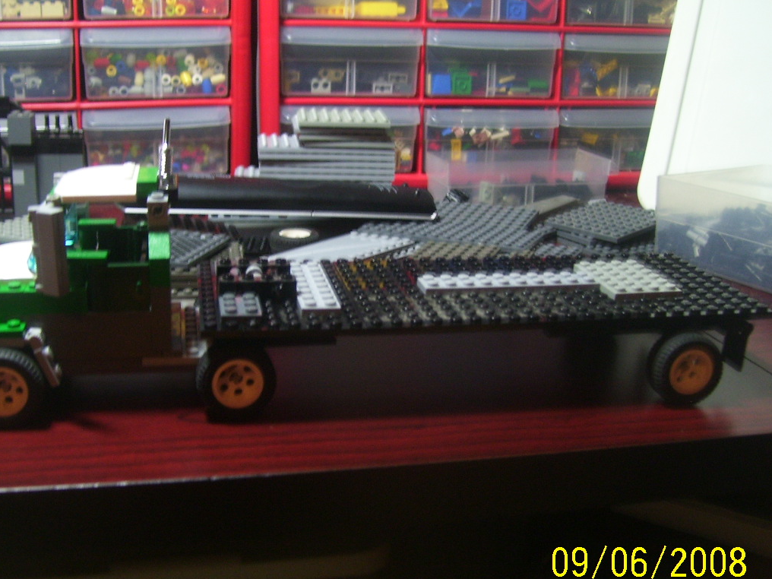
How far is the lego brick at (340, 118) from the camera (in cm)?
70.3
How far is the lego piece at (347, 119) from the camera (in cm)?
70.3
